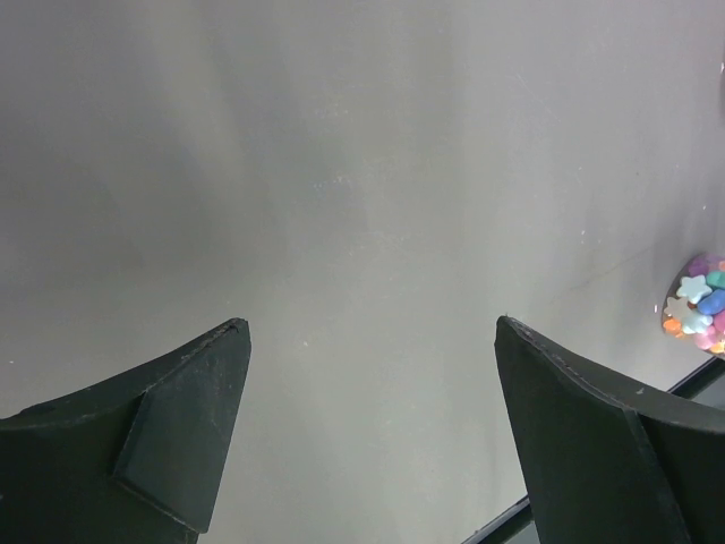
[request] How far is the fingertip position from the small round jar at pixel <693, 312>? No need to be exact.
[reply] roughly 34 centimetres
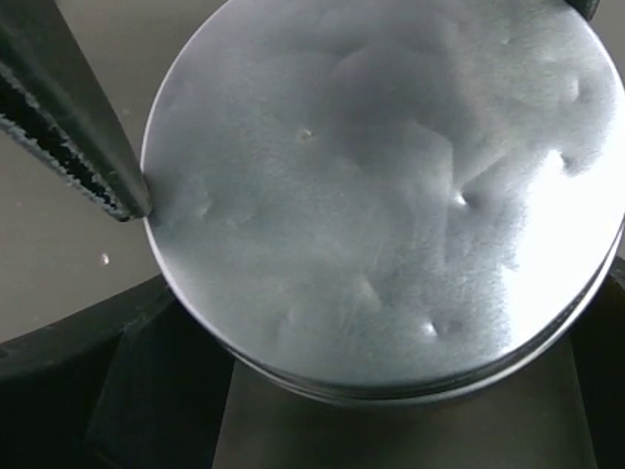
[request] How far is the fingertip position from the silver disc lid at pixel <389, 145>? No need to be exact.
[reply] roughly 6 centimetres
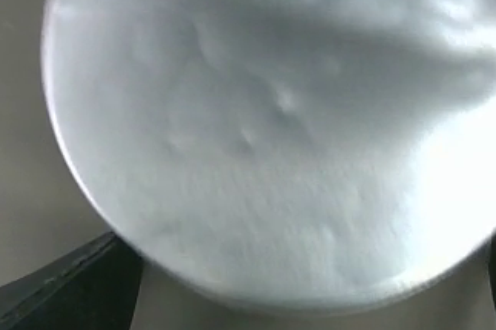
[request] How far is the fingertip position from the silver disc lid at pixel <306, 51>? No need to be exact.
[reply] roughly 7 centimetres
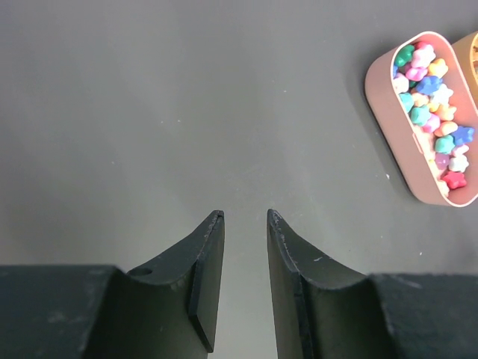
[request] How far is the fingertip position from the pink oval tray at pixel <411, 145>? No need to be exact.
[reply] roughly 24 centimetres
